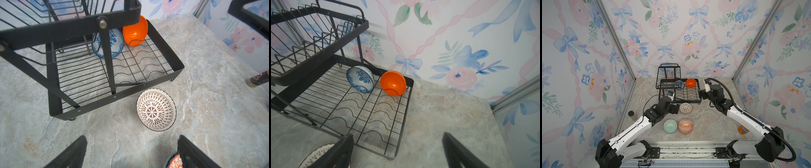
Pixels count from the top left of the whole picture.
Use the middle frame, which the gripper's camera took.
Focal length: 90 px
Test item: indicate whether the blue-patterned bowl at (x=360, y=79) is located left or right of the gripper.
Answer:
It's left for the blue-patterned bowl at (x=360, y=79).
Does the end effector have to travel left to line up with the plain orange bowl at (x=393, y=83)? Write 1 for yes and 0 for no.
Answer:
1
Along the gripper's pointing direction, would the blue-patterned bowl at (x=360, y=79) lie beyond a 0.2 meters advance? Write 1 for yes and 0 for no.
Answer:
1
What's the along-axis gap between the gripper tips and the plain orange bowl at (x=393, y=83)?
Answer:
0.309 meters more.
